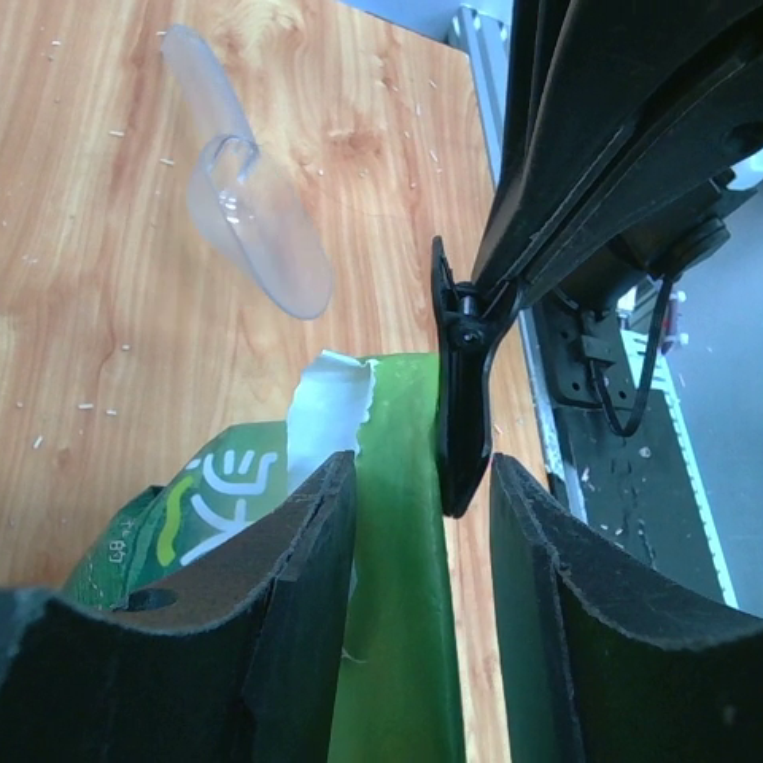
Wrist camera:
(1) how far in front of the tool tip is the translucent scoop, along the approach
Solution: 252 millimeters
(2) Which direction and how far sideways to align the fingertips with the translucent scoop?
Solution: 104 millimeters to the left
